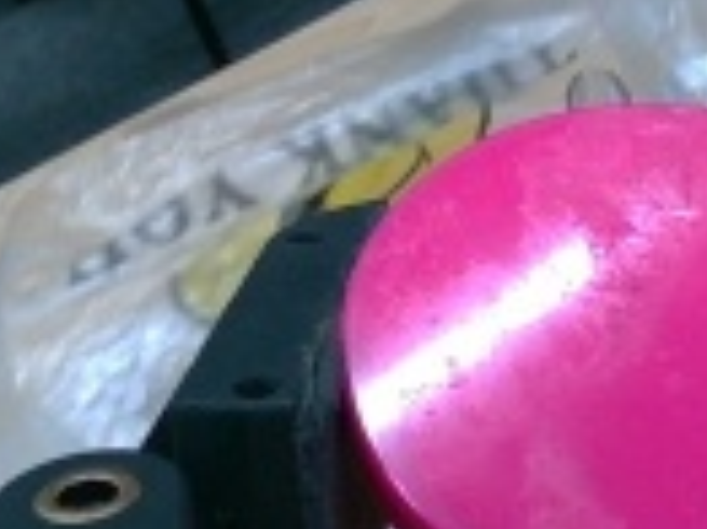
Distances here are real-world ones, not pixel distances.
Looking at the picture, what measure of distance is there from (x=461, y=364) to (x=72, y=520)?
26mm

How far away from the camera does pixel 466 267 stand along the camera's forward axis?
8.4 cm

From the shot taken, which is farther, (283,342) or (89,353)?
(89,353)

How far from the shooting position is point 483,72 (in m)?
0.372

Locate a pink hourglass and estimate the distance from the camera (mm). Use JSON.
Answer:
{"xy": [650, 456], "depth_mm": 73}

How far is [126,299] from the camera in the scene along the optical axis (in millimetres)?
350

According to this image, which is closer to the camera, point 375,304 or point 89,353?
point 375,304

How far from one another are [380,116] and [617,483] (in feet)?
0.976

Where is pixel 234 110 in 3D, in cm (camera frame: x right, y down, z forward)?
(-3.3, -4.4, 35.0)

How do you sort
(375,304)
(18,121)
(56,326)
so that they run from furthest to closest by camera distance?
(18,121) > (56,326) > (375,304)

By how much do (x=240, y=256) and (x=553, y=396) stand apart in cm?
29.8

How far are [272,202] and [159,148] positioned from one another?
1.44 inches

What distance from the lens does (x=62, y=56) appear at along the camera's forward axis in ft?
5.773

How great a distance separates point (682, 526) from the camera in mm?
69

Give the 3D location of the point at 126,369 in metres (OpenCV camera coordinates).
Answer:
(-0.063, 0.030, 0.351)

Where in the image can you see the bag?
(288, 186)

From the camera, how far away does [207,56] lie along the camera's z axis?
1.709 metres

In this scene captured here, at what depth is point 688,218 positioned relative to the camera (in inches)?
3.29

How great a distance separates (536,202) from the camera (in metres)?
0.086
